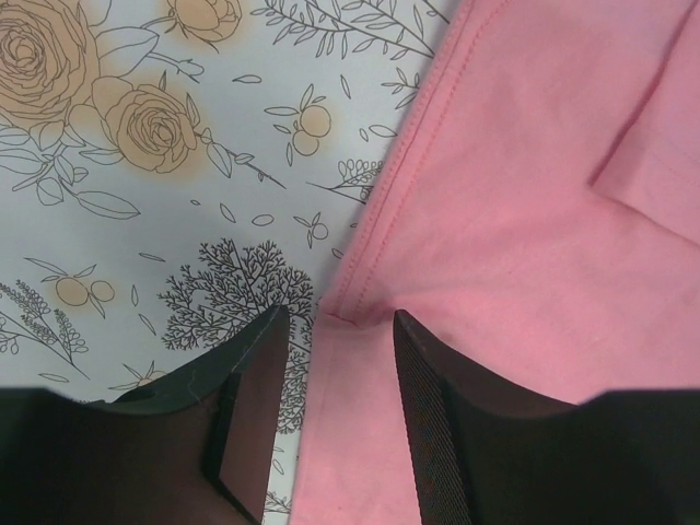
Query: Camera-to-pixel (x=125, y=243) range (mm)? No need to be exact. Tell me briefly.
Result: 149 mm.
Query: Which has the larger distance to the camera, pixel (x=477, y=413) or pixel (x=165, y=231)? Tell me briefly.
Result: Farther: pixel (x=165, y=231)
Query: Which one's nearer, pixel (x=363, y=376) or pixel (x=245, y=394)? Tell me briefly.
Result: Pixel (x=245, y=394) is nearer the lens.
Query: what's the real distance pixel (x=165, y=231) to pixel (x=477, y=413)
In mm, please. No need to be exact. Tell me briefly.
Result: About 123 mm.
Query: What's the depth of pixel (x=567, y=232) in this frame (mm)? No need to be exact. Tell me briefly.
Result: Pixel (x=567, y=232) sits about 154 mm away.
